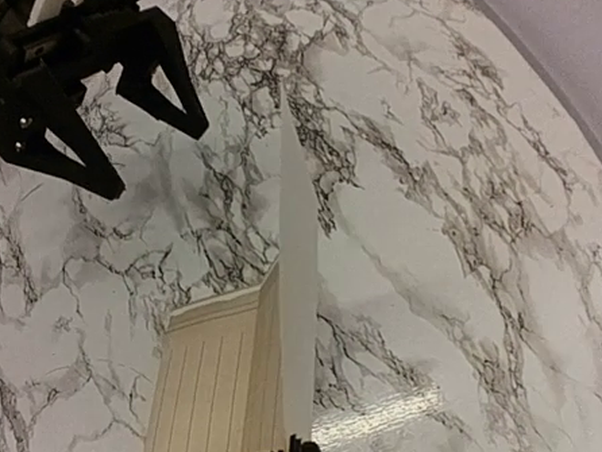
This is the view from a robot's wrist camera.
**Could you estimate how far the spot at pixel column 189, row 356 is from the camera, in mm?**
336 mm

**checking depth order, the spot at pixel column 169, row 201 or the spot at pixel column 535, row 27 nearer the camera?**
the spot at pixel column 169, row 201

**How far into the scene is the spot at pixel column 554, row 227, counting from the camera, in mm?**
398 mm

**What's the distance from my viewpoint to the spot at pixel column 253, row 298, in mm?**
361 mm

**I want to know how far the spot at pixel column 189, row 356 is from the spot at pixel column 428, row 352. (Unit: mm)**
183 mm

